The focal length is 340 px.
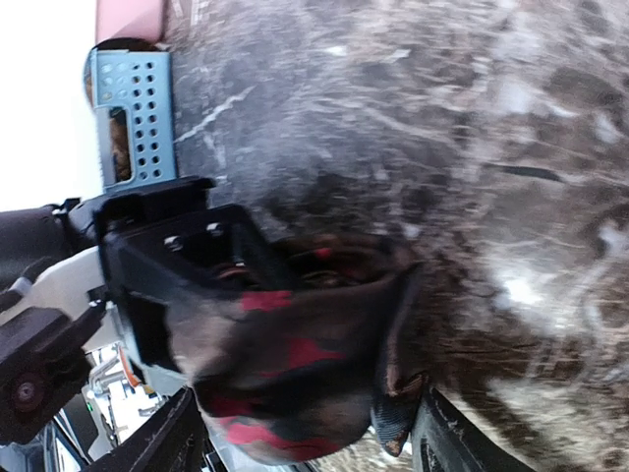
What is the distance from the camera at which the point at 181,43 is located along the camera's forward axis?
268 millimetres

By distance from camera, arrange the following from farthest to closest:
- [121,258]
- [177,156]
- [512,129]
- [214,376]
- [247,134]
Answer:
[177,156] > [247,134] > [121,258] > [214,376] > [512,129]

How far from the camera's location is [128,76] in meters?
0.282

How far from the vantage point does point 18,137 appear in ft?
1.243

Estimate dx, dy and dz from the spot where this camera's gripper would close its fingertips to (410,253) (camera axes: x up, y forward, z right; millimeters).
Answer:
(47, 12, 34)

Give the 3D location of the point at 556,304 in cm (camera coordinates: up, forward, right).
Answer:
(-1.7, 6.5, 6.2)

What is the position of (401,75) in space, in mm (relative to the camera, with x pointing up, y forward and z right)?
(49, 91, 29)

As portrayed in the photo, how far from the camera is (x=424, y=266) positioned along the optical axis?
10.1cm

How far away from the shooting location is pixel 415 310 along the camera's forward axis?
107 millimetres

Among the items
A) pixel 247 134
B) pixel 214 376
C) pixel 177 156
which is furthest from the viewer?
pixel 177 156

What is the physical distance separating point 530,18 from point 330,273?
0.104 metres

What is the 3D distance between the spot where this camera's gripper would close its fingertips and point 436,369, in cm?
4.6

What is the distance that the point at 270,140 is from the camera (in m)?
0.164

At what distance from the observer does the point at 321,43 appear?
116 mm

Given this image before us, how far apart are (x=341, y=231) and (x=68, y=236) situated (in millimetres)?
170

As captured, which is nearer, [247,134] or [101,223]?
[101,223]

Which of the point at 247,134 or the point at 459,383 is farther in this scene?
the point at 247,134

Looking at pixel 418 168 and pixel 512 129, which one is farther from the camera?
pixel 418 168

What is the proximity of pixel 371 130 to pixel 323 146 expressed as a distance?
0.027 m

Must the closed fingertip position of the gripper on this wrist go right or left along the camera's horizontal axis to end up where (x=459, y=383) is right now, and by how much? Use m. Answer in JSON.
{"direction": "right", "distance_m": 0.050}

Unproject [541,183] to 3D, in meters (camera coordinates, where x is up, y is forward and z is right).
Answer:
(0.012, 0.065, 0.055)

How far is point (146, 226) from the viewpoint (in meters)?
0.127

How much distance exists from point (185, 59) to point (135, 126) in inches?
3.52

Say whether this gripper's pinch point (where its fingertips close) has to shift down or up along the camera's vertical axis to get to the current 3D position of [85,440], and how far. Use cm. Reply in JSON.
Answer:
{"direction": "down", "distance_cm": 58.3}

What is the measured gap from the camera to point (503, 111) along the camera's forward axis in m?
0.068

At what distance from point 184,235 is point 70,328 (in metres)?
0.059

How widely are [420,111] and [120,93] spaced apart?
31.2cm
